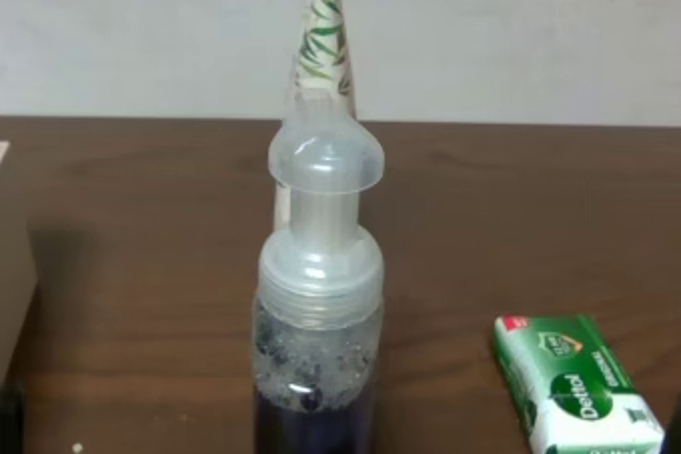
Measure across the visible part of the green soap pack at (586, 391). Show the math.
Real span ≈ 5.5 cm
Endpoints: (519, 417), (627, 376)
Apparent span = sqrt((627 - 519)^2 + (417 - 376)^2) = 116 px
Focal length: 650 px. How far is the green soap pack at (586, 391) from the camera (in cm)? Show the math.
Depth = focal length * real span / apparent span = 650 * 5.5 / 116 = 30.8 cm
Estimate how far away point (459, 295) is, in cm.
40.2
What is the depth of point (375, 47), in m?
0.589
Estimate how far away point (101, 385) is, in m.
0.321
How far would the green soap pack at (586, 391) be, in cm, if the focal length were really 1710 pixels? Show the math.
Depth = focal length * real span / apparent span = 1710 * 5.5 / 116 = 81.1 cm
